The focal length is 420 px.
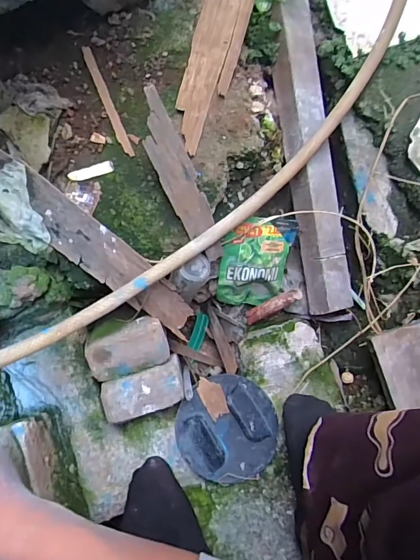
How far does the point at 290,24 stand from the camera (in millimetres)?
572

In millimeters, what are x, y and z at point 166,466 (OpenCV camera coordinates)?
(-59, 253, 564)

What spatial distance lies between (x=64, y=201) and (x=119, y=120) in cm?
12.9

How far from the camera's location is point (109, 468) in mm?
570

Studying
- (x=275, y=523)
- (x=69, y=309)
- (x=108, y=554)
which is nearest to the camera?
(x=108, y=554)

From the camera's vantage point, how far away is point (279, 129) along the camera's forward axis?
1.976ft

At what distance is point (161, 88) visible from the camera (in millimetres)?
552

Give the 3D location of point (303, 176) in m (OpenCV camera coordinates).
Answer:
(0.132, -0.147, 0.586)

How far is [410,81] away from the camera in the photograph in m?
0.585

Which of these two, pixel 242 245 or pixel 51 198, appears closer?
pixel 51 198

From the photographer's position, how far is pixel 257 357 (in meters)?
0.585

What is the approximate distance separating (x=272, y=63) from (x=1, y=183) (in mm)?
407

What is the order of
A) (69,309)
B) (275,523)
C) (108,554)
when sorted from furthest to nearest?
1. (69,309)
2. (275,523)
3. (108,554)

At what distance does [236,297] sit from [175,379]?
169 millimetres

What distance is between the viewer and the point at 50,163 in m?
0.538

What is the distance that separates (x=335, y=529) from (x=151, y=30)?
24.45 inches

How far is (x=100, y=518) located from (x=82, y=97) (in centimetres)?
56.3

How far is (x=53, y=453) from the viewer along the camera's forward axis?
20.50 inches

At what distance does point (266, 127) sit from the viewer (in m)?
0.589

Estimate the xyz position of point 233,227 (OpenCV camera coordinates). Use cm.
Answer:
(3.2, -7.1, 56.0)

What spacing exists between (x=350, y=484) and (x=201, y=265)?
0.312 metres

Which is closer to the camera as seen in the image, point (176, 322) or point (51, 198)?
point (51, 198)
